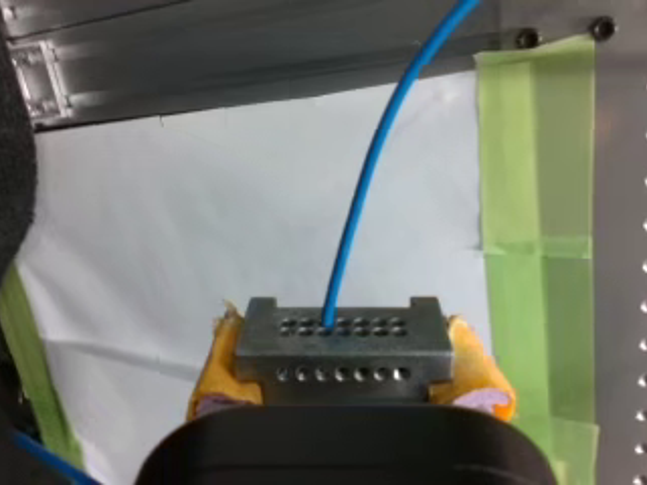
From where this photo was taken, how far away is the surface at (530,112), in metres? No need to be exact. 0.28
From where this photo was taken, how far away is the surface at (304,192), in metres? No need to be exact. 0.35
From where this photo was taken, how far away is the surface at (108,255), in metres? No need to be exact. 0.44
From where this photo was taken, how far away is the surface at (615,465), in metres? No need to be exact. 0.32
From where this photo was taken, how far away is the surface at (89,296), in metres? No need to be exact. 0.46
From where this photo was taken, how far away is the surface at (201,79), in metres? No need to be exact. 0.36
